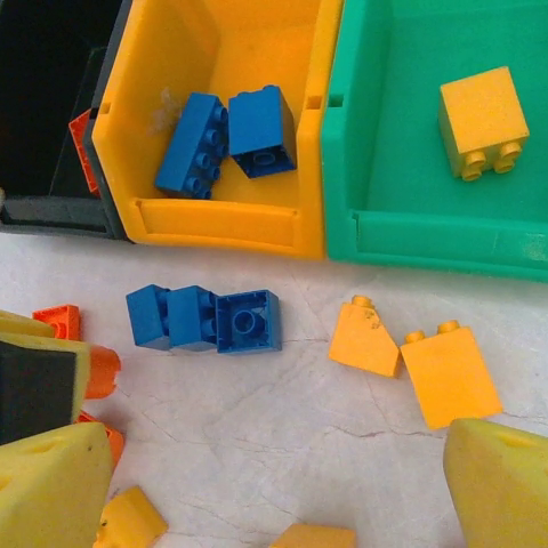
Right or left? Which way must the yellow brick seen at (483,125) be moved for it to appear horizontally centred in the photo?
left
If the gripper were moved 20cm forward, would its fingertips pass beyond the yellow-orange bin seen at (226,48)?
no
which way does the yellow-orange bin seen at (226,48) need to move to get to the yellow brick seen at (483,125)? left or right?
right
Along the camera's axes, how far is it from the yellow brick seen at (483,125) to the black rectangular bin seen at (34,77) in each of left/right, up/down and forward/back?
27.3cm left, 7.2cm up and 10.9cm forward
Gripper should approach the yellow-orange bin seen at (226,48). Up or down in the image?
up
